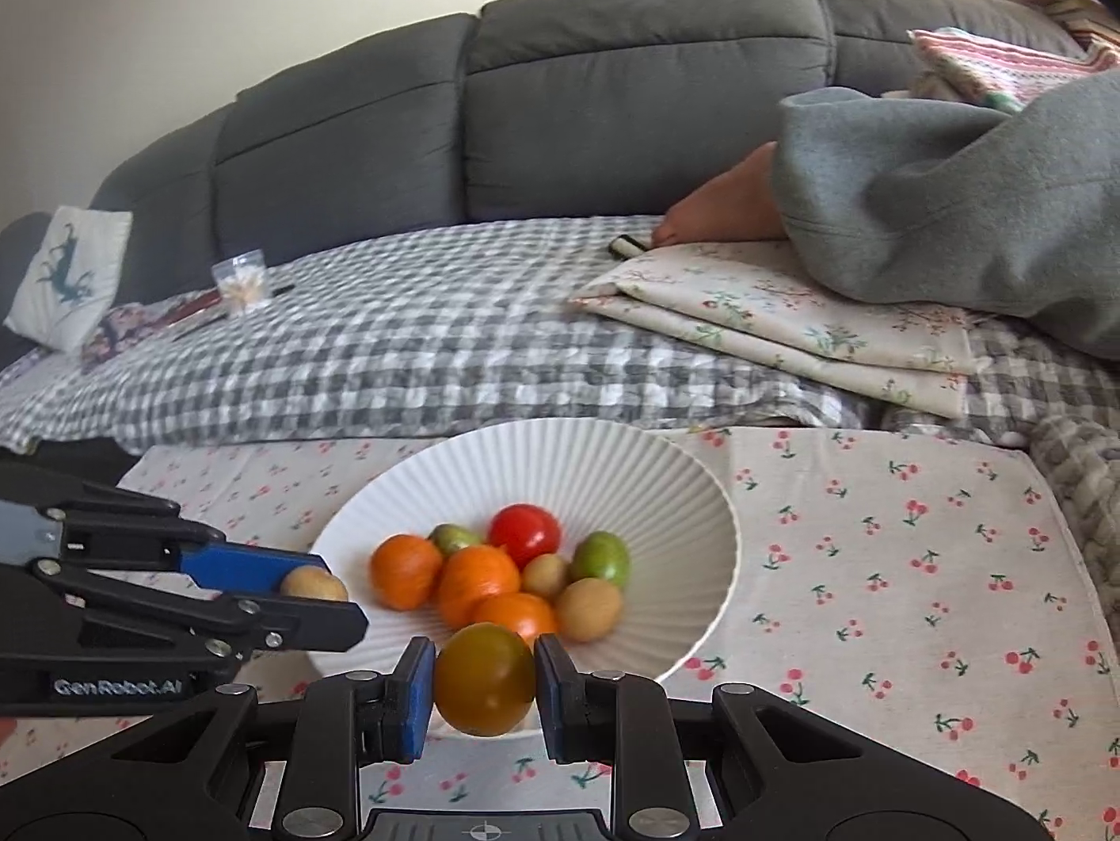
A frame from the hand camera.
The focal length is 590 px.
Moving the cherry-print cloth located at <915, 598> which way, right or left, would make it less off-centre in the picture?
left
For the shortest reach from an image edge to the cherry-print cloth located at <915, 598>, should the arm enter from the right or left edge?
right
